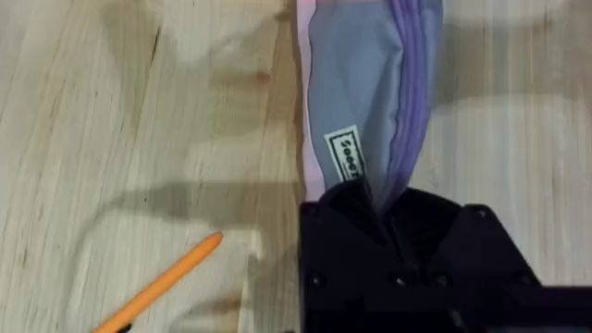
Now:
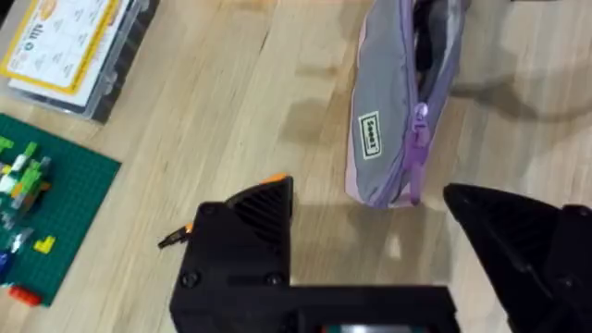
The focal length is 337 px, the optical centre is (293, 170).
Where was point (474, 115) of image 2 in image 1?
[442, 116]
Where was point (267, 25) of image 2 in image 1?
[157, 18]
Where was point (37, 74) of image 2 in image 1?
out of view
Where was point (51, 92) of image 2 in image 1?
out of view
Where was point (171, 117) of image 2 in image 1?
[21, 174]
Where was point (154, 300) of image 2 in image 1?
out of view
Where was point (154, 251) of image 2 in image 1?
out of view
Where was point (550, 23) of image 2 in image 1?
out of view
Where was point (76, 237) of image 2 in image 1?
out of view
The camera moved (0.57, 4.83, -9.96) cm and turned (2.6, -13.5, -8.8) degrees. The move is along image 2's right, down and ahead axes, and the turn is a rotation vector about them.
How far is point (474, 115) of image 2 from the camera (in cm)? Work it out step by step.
In image 1: (442, 116)
Lens distortion: small
With the camera's turn undone = (442, 116) rotated by (-2.6, 13.5, 8.8) degrees = (556, 158)
Parallax in x = 556 - 474 = 82 px
Pixels from centre = 556 - 293 = 263 px
Depth = (focal length * move right - pixels from centre * move ahead) / parallax = (337 * 0.57 - 263 * (-9.96)) / 82 = (192.09 - (-2619.48)) / 82 = 2811.57 / 82 = 34.3 cm
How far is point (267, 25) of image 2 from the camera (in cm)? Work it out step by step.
In image 1: (157, 18)
Lens distortion: small
With the camera's turn undone = (157, 18) rotated by (-2.6, 13.5, 8.8) degrees = (266, 32)
Parallax in y = 32 - 25 = 7 px, too small to triangulate
Depth ≈ 38.4 cm
